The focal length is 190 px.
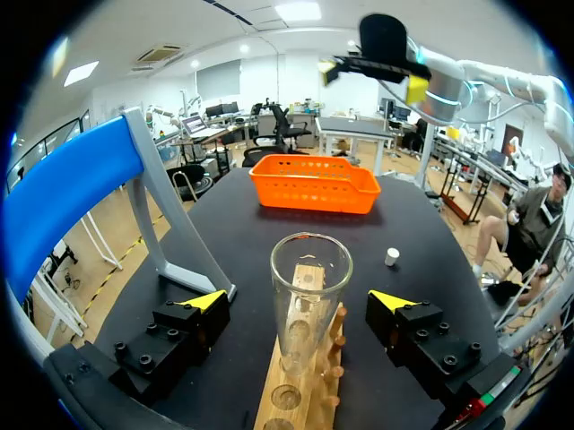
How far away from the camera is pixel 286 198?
429 millimetres

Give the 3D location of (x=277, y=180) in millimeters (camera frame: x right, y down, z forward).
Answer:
(-40, -92, 396)

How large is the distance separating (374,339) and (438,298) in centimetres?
14.1

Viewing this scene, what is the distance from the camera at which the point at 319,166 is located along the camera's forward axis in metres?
0.504

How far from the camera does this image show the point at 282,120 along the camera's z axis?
234.5cm

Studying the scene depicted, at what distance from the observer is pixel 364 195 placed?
388 millimetres

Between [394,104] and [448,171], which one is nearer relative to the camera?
[448,171]

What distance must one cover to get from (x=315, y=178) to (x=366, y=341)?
0.305m

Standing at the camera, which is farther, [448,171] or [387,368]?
[448,171]

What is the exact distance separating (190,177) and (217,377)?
1.158 metres

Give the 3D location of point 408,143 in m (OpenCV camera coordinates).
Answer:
(2.617, -1.876, 3.603)

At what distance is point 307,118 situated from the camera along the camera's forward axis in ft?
10.576

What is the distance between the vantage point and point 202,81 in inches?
160.87

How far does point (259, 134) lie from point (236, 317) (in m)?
3.920

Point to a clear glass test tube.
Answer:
[311,287]

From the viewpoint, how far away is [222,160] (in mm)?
2465

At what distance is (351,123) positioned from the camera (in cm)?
203.5

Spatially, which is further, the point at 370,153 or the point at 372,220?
the point at 370,153
